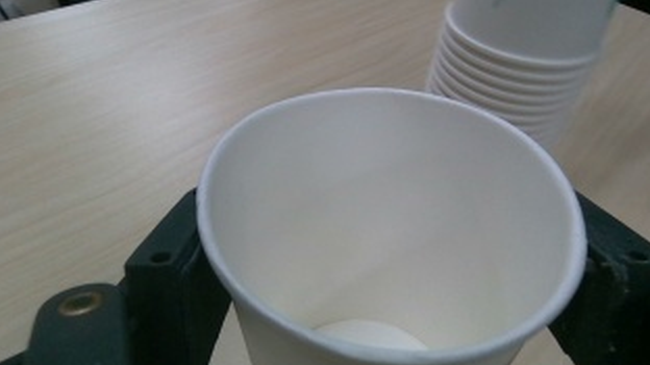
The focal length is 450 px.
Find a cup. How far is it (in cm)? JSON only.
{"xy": [392, 211], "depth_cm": 10.9}
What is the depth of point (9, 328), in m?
0.191
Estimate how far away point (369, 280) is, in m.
0.126
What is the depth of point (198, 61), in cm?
35.0
